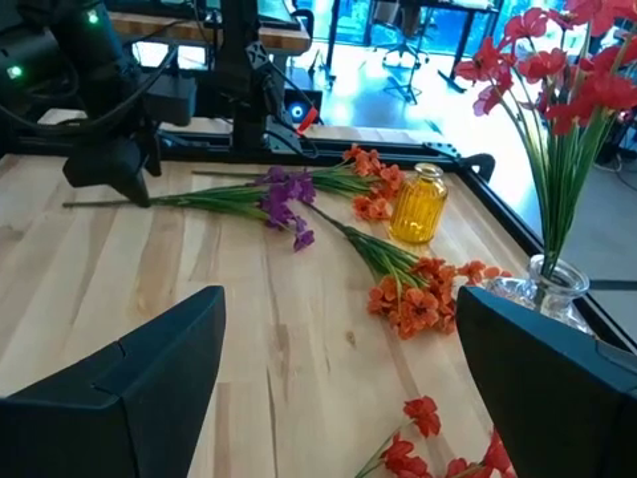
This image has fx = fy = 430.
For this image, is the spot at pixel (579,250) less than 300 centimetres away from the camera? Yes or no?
yes
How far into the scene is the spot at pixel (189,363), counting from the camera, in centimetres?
around 8.1 centimetres
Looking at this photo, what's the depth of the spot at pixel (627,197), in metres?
around 2.900 metres
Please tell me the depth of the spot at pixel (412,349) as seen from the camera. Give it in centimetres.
around 42.5 centimetres
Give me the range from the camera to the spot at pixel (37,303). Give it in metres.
around 0.407 metres
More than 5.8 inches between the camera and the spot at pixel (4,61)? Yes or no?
yes
